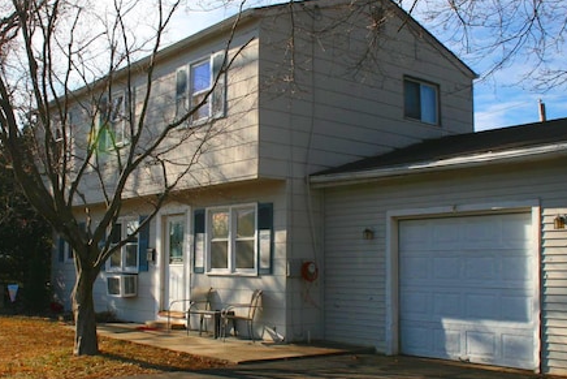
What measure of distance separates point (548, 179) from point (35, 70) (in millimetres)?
7468

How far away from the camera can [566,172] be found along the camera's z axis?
9.52m

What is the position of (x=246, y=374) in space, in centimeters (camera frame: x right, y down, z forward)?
(-49, 244, 904)

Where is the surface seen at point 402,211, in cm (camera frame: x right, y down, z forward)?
(193, 36, 1137)

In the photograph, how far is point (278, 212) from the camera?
39.6 ft

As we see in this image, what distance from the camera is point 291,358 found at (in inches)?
411

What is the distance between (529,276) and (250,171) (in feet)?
15.4

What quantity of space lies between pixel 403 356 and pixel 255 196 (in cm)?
379

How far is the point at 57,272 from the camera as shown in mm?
18817

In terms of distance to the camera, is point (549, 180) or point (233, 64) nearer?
point (549, 180)

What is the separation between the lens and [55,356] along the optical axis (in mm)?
10091

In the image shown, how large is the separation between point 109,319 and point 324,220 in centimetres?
635

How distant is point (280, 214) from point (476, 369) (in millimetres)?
4099

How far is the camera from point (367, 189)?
12.0m

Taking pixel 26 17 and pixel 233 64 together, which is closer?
pixel 26 17

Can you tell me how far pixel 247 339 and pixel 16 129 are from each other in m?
5.42

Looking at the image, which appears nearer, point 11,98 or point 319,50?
point 11,98

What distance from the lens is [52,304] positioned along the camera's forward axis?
58.4ft

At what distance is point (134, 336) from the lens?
41.2 feet

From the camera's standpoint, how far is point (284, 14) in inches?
478

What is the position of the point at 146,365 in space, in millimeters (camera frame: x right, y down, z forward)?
(-1940, 2487, 9585)
